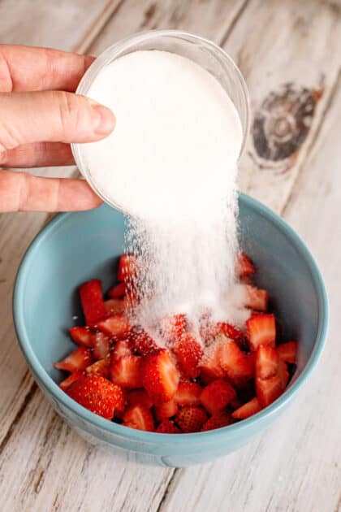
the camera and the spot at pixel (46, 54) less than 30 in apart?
Yes
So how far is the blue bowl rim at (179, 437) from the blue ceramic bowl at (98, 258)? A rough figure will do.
Approx. 15 cm
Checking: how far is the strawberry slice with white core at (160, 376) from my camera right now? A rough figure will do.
Approx. 51 cm
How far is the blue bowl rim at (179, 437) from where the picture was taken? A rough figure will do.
Approx. 45 cm
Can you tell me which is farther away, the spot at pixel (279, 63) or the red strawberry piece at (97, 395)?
The spot at pixel (279, 63)
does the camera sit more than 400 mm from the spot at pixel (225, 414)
Yes
